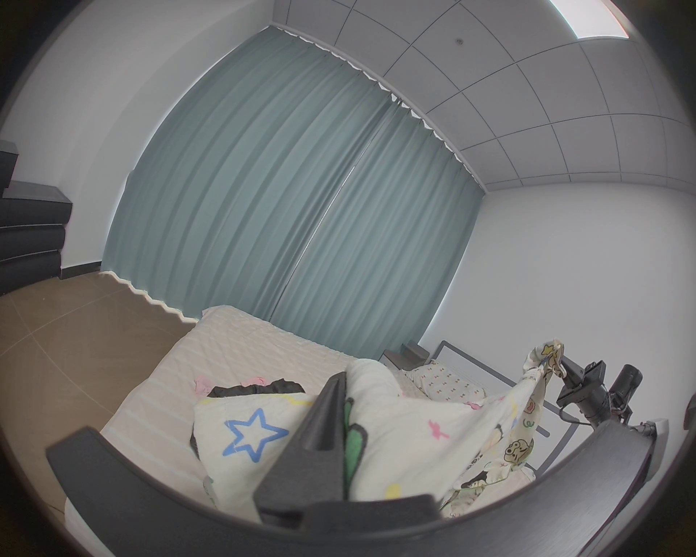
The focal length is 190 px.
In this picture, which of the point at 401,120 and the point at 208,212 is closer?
the point at 208,212

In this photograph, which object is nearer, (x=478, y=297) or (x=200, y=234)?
(x=200, y=234)

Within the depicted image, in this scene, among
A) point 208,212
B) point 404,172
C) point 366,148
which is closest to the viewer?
point 208,212

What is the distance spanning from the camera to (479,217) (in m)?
2.07

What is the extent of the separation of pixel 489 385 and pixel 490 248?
1429mm

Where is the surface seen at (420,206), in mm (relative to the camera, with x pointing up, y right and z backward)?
(733, 761, -1789)

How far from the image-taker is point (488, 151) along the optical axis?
1.51 meters

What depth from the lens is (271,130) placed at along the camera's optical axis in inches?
47.76

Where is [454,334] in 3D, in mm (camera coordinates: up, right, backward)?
(-586, 1125, -1740)

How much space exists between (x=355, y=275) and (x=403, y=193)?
939 mm

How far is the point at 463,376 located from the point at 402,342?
31.10 inches

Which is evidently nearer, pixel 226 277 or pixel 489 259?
pixel 226 277

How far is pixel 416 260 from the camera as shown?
6.188 ft

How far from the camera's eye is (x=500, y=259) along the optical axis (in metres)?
1.61

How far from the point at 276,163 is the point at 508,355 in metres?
2.43

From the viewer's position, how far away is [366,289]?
1768 millimetres

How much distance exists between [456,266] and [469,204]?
82.8 cm

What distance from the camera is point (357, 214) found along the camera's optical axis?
1.59 metres

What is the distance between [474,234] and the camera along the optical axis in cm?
205.1

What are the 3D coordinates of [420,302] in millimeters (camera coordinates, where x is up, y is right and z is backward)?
(-279, 834, -2018)

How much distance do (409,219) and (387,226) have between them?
0.896ft

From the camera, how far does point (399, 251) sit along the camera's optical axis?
1.80m

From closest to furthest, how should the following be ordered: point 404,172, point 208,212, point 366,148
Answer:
point 208,212
point 366,148
point 404,172
